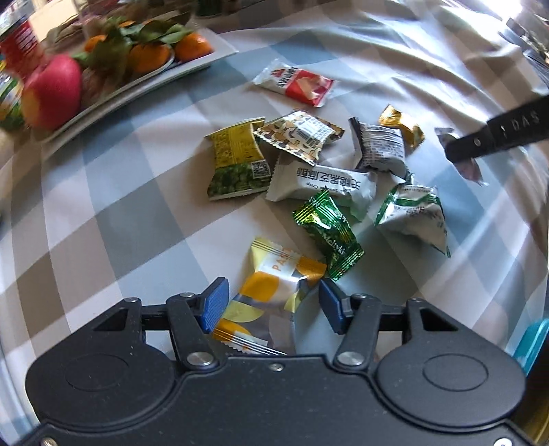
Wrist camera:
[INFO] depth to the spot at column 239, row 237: 0.18 m.
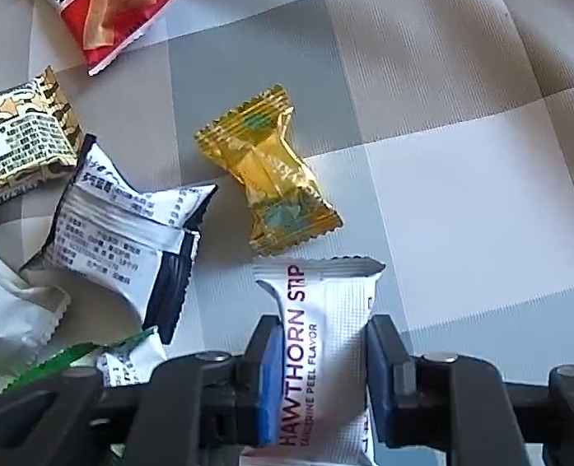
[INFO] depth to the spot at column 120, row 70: 0.23 m.
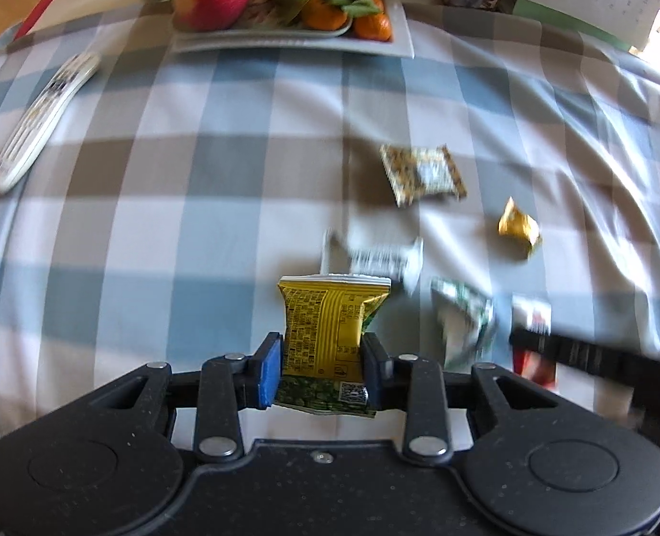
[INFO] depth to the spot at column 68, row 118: 0.28 m.
